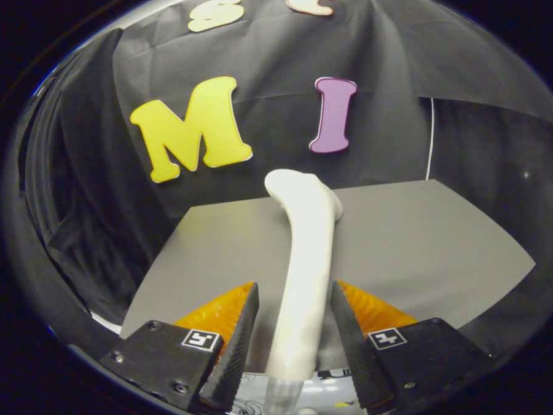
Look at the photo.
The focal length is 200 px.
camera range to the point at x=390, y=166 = 66 centimeters
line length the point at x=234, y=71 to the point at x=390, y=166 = 66 centimeters
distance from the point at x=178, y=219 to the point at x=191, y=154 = 27 centimeters
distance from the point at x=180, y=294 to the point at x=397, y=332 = 21 centimeters
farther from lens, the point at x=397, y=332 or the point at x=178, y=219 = the point at x=178, y=219
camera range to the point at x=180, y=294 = 19 centimeters
